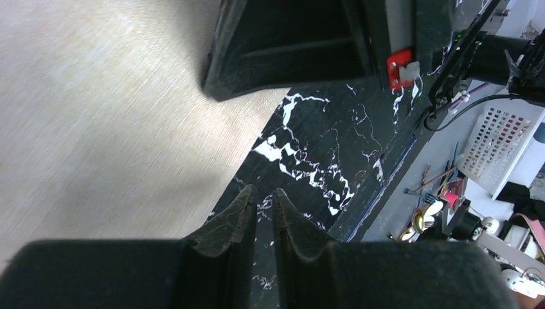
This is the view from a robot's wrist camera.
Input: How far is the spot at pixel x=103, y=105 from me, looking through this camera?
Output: 12.1 cm
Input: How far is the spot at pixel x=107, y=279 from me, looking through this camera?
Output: 3.0 cm
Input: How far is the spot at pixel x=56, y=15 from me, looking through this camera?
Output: 9.9 cm
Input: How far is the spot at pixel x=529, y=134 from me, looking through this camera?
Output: 54.7 cm
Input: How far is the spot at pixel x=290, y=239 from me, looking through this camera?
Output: 7.8 cm
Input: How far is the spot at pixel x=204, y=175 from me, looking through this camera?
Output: 17.4 cm
